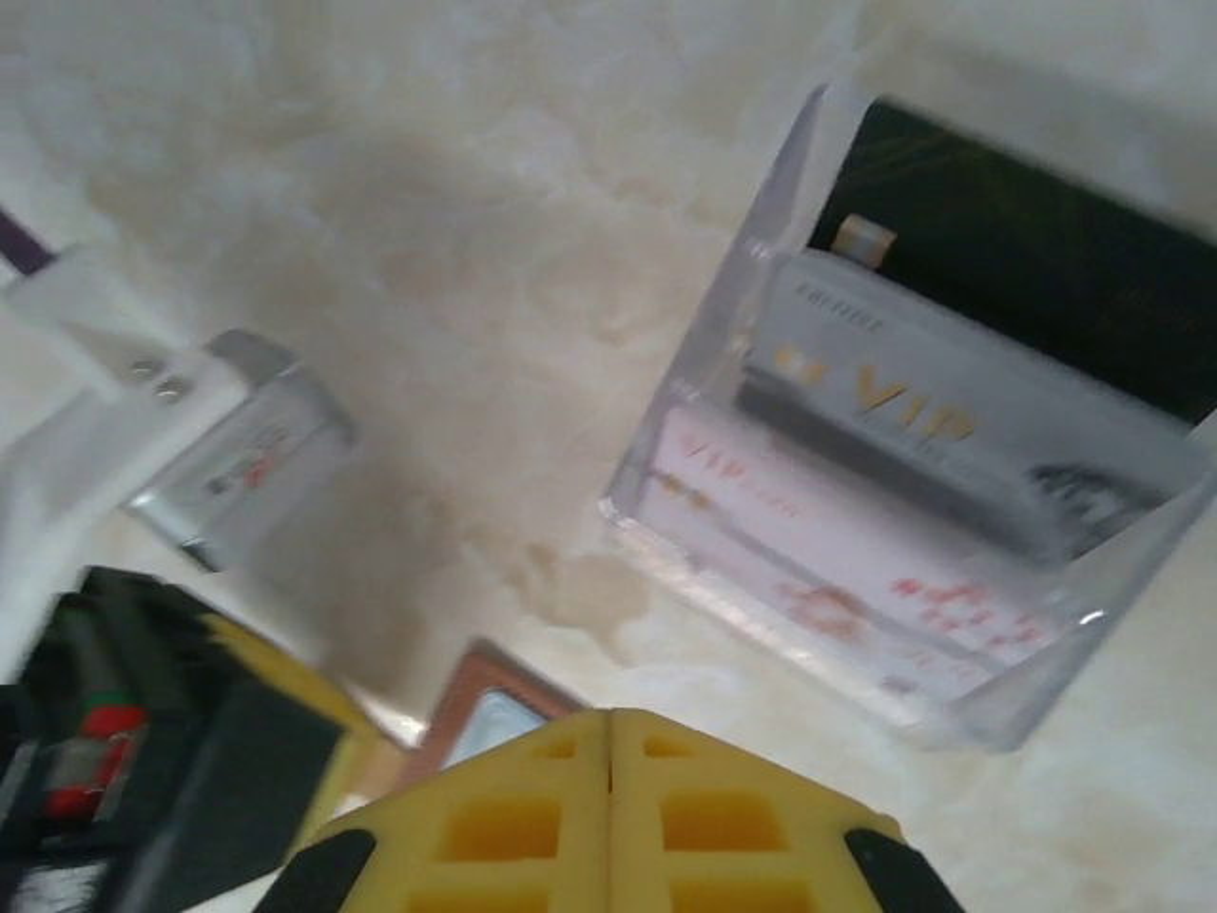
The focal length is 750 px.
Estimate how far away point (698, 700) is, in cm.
21.4
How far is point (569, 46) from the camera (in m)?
0.23
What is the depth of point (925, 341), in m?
0.14
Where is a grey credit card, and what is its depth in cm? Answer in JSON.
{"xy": [1012, 446], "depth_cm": 15.2}
